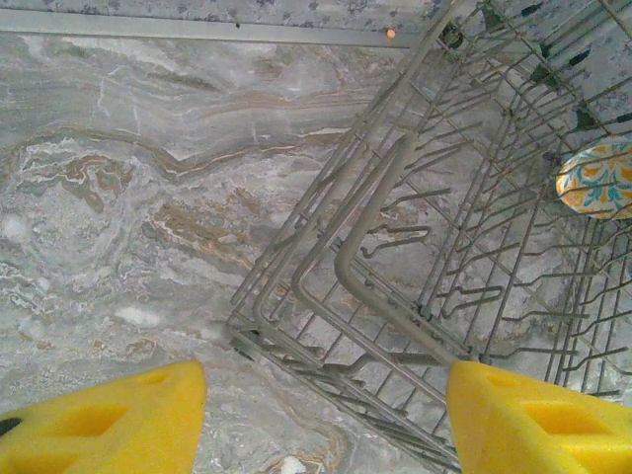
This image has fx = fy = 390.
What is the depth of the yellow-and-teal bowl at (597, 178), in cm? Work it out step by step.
Real size ≈ 9.8 cm
Opposite edges: (593, 144), (593, 217)
Size in the image = 217 - 144 = 73 px
Depth = focal length · real size / size in the image = 390 · 9.8 / 73 = 52.4 cm
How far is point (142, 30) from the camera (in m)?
0.371
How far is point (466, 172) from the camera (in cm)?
49.7
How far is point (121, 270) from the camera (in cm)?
30.9
